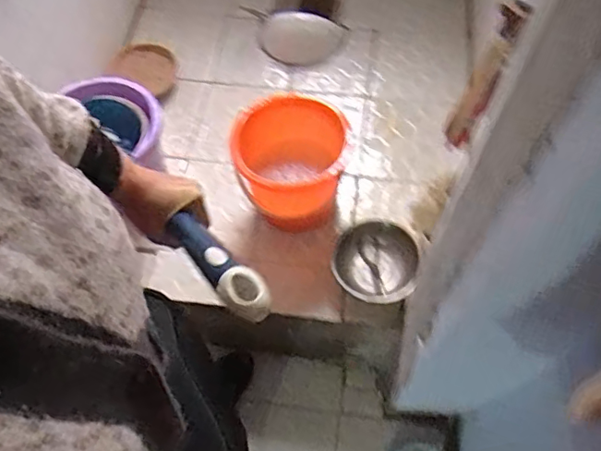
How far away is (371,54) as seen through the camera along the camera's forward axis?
58.77 inches

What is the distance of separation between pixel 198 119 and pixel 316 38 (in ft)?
1.27

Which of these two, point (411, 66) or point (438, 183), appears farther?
point (411, 66)

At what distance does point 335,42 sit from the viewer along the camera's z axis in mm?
1447

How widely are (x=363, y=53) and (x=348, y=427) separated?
0.98 m

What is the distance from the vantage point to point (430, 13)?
61.97 inches

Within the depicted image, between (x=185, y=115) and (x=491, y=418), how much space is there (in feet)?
3.34

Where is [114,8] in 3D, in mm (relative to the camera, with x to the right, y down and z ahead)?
(-483, -565, 1417)

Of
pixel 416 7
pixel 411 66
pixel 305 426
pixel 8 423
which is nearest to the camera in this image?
pixel 8 423

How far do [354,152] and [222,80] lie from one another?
0.42 meters

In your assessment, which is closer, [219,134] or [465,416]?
[465,416]

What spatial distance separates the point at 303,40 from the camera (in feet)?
4.83

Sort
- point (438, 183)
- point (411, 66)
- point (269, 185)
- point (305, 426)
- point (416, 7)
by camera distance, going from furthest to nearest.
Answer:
point (416, 7) > point (411, 66) > point (305, 426) > point (269, 185) > point (438, 183)

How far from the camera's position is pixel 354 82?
1459 mm

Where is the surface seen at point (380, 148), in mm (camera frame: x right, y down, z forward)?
(204, -195, 1365)

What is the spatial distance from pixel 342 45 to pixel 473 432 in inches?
40.02

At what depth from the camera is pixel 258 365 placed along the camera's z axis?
1334mm

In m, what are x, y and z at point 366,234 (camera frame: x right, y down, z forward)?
(0.146, 0.019, 1.181)

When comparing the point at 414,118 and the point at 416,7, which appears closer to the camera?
the point at 414,118

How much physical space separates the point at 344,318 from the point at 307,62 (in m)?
0.74

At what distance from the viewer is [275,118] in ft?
3.92

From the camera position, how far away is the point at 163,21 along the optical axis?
1.57 m

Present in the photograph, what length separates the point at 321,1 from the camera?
6.073 feet
